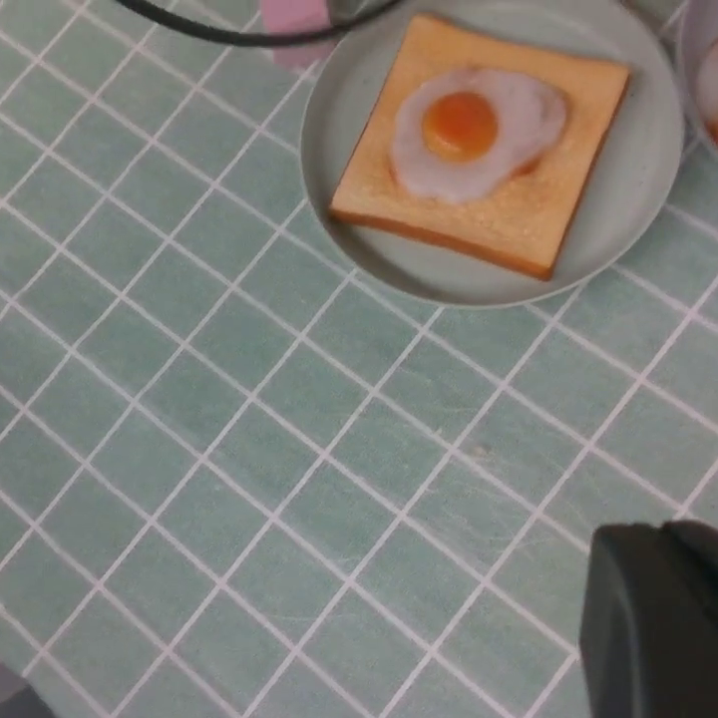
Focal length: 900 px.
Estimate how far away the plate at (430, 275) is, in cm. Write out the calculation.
True size ≈ 18.5 cm
Edge pixels: (300, 153), (680, 153)
Size in pixels = 680 − 300 = 380 px
Depth = focal length × true size ÷ size in pixels = 900 × 18.5 ÷ 380 = 43.8 cm
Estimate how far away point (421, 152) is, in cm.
45.4
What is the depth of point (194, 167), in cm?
50.4
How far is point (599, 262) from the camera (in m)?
0.433
